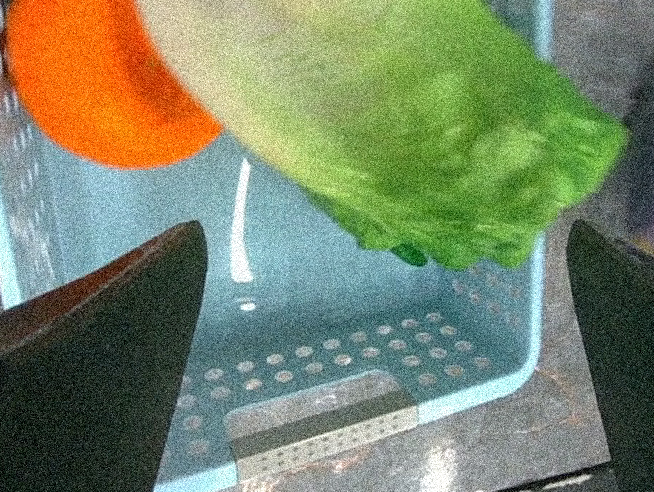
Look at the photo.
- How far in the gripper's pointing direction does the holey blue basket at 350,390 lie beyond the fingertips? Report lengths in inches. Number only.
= 0.9
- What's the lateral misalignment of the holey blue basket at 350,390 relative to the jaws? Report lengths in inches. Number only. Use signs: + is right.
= -0.7
